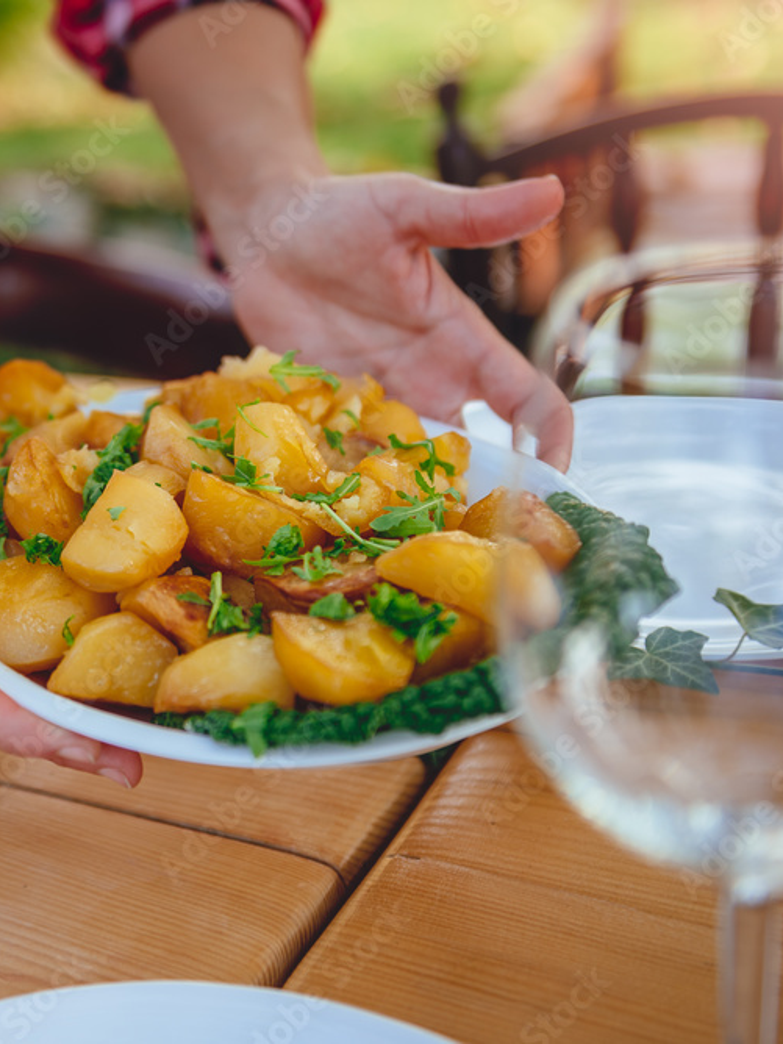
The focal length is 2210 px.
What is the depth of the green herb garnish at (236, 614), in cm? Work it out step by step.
Endpoints: (218, 571), (218, 635)
Actual size ≈ 2.1 cm
Size in the image = 635 − 571 = 64 px
Depth = focal length × actual size / size in the image = 2210 × 2.1 / 64 = 72.5 cm
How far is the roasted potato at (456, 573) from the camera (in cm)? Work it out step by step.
Endpoints: (375, 563), (556, 590)
Actual size ≈ 5.7 cm
Size in the image = √((556 − 375)² + (590 − 563)²) = 183 px
Depth = focal length × actual size / size in the image = 2210 × 5.7 / 183 = 68.8 cm
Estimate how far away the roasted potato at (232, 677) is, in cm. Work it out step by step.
Endpoints: (154, 697), (294, 694)
Actual size ≈ 4.4 cm
Size in the image = √((294 − 154)² + (697 − 694)²) = 140 px
Depth = focal length × actual size / size in the image = 2210 × 4.4 / 140 = 69.5 cm
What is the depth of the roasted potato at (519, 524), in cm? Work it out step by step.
Endpoints: (469, 506), (575, 554)
Actual size ≈ 3.2 cm
Size in the image = √((575 − 469)² + (554 − 506)²) = 116 px
Depth = focal length × actual size / size in the image = 2210 × 3.2 / 116 = 61.0 cm
